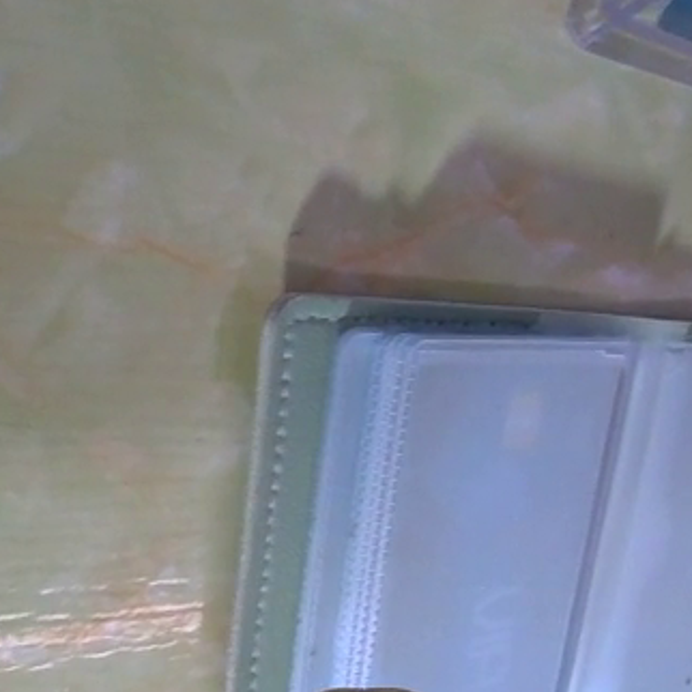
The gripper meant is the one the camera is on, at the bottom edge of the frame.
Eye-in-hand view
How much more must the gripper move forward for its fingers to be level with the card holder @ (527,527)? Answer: That'd be 60mm.
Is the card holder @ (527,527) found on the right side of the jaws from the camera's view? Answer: Yes
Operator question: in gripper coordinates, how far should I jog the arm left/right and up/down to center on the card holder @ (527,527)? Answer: You'd move 30mm right and 23mm down.
